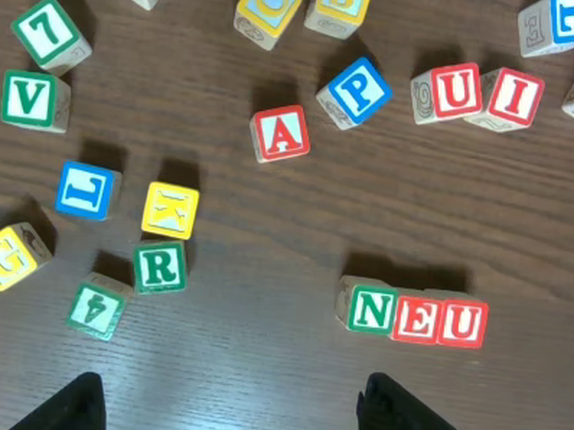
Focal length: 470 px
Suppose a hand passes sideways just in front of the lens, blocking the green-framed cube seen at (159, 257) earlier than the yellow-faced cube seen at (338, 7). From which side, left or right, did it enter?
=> left
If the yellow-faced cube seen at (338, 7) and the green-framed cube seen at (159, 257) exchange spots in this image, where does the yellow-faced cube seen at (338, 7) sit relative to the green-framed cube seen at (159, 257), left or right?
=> left
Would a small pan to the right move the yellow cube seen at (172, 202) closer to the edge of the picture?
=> yes
